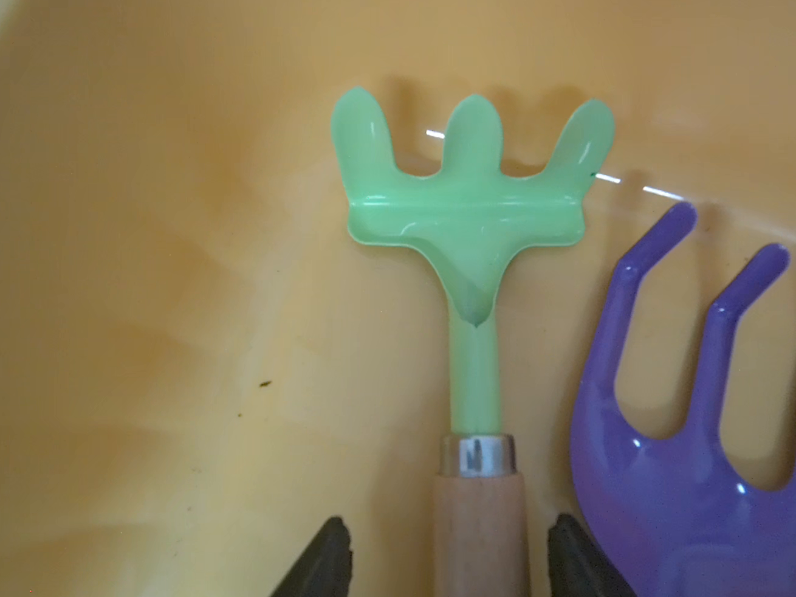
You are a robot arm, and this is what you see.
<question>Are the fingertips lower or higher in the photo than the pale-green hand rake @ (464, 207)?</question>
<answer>lower</answer>
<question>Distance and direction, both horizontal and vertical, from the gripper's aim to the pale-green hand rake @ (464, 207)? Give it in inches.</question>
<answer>0.1in right, 2.4in up</answer>
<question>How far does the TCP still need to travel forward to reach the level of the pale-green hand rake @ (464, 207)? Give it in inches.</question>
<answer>2.1in</answer>
